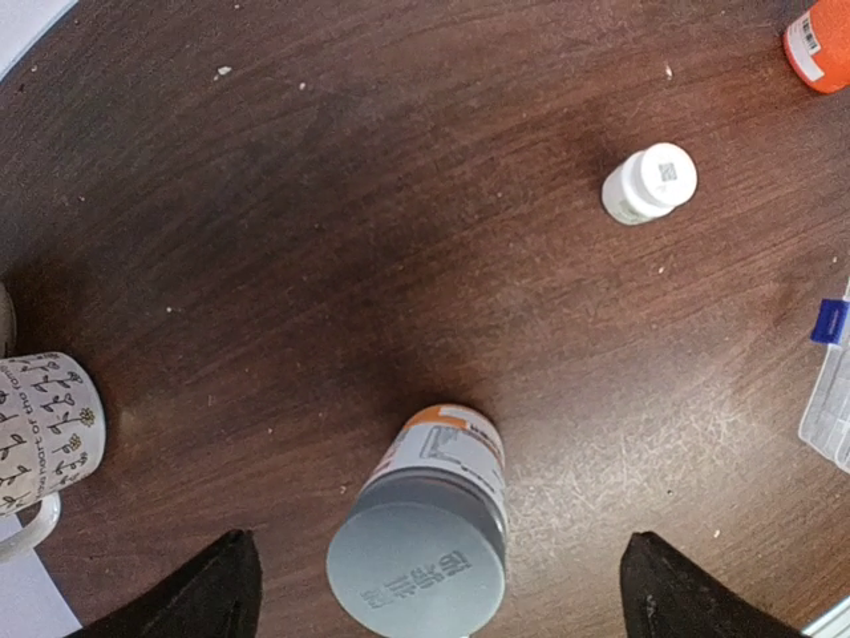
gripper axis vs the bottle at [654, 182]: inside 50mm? No.
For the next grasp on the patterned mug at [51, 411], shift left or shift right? Left.
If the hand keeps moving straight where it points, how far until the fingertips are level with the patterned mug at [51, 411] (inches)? ~3.3in.
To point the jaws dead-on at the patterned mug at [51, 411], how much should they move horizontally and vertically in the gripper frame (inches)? Left: 8.6in, down: 1.2in.
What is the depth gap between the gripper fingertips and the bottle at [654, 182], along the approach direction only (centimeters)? ~10.3cm.
